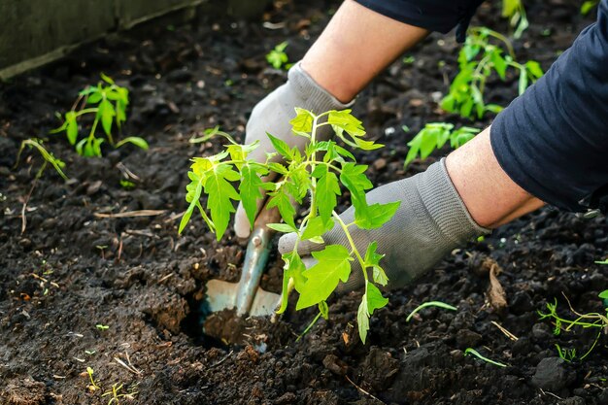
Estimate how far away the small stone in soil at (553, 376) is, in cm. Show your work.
Edges: (532, 375), (574, 375)
Physical size ≈ 9.7 cm
Size in pixels = 574 - 532 = 42 px
Focal length ≈ 850 px
Distance = focal length * physical size / size in pixels = 850 * 9.7 / 42 = 196.3 cm
